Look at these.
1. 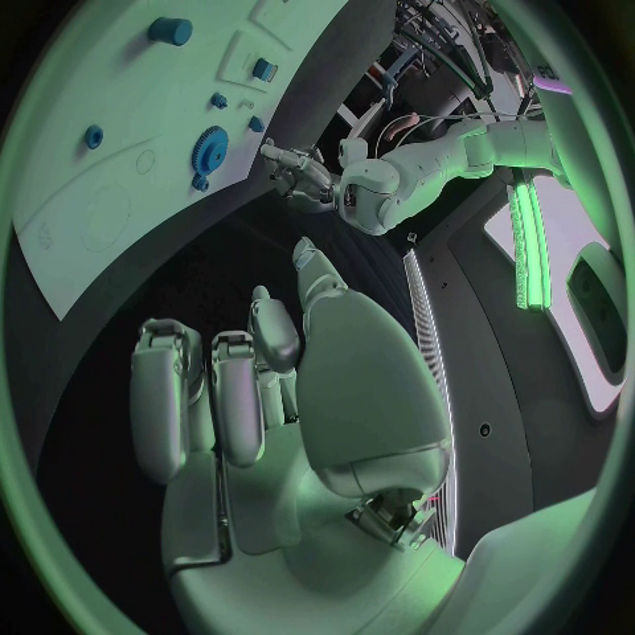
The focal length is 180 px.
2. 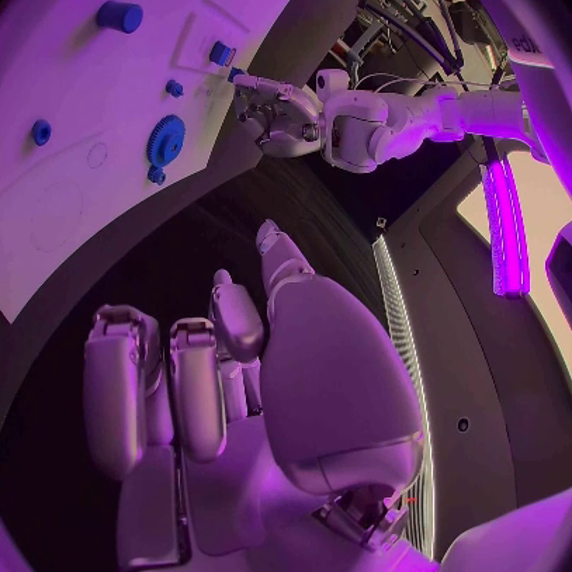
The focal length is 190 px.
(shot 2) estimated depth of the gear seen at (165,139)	18 cm.
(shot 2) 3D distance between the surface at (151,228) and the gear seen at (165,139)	17 cm.
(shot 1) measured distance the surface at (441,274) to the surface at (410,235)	96 cm.
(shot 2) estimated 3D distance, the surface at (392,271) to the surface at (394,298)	39 cm.
